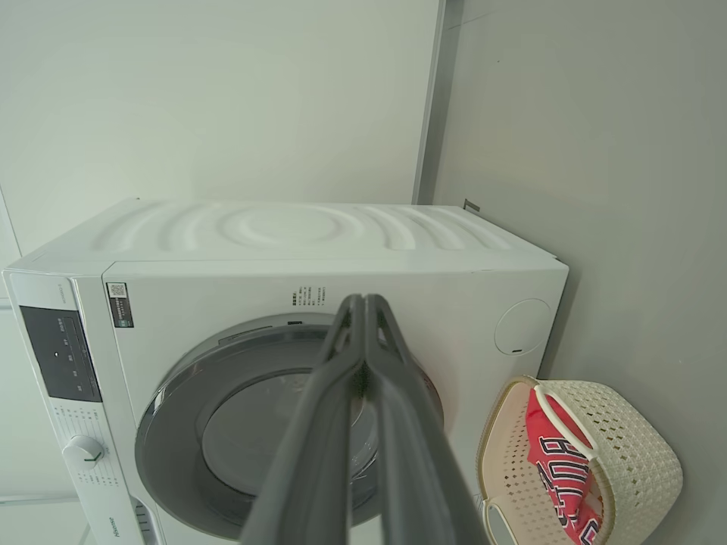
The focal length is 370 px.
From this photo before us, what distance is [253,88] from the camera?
0.909 m

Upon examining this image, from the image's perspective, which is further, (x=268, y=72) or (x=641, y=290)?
(x=268, y=72)

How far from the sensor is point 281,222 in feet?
2.277

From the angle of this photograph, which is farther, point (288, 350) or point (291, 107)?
point (291, 107)

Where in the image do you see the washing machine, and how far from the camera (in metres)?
(290, 250), 0.553 metres

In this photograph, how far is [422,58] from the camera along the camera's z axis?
96.4cm

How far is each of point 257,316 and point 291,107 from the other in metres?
0.643

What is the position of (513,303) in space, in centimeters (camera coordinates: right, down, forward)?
(22.2, 4.6, 56.0)

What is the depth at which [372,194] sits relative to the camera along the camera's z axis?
42.49 inches

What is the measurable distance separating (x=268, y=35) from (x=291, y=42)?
5.4 centimetres

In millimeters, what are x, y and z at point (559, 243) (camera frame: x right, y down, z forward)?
(339, -51, 659)

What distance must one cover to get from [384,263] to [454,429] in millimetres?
332

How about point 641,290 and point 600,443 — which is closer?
point 600,443

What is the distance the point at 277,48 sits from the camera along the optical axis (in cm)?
88.6

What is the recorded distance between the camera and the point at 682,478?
0.410 m

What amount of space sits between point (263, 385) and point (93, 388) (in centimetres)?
22.9

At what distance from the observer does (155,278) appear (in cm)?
45.1

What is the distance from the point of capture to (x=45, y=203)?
898mm
